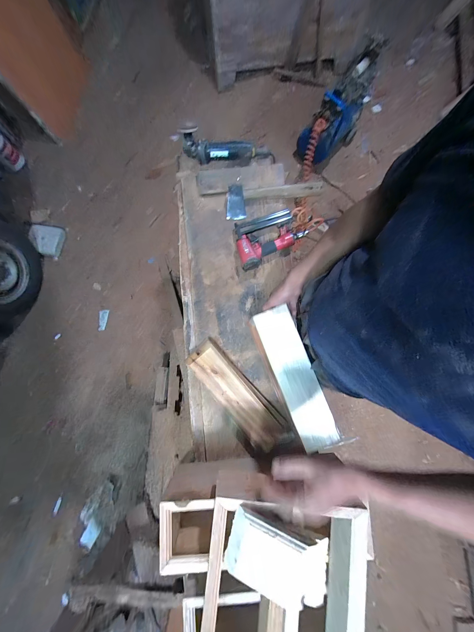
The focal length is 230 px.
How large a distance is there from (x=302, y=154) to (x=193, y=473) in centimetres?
184.9

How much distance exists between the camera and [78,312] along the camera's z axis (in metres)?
1.656

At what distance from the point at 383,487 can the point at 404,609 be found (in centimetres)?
183.9

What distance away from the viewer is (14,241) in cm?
155.4

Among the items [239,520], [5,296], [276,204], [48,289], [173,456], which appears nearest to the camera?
[239,520]

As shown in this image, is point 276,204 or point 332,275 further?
point 276,204

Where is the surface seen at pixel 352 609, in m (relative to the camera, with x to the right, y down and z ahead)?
(0.225, 0.569, 0.442)

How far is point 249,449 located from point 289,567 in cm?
35.2

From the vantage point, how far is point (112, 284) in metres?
1.739

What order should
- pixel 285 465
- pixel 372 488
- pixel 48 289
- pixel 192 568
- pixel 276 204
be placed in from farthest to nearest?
pixel 48 289 > pixel 276 204 > pixel 192 568 > pixel 285 465 > pixel 372 488

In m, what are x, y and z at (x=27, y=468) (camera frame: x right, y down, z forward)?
(-1.378, 1.001, 1.498)

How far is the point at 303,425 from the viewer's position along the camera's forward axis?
24.52 inches

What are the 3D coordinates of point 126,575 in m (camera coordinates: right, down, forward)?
(-0.510, 1.195, 1.051)

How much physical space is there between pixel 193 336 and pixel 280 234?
488 millimetres

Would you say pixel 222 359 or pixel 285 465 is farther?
pixel 222 359

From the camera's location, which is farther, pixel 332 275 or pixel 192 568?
pixel 192 568

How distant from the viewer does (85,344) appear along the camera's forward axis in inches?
63.39

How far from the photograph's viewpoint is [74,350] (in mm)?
1591

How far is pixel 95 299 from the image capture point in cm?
168.1

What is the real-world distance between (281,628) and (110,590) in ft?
2.683

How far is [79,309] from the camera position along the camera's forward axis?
166.0 centimetres

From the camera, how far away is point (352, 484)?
0.359m

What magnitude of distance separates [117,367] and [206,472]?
1.196 m
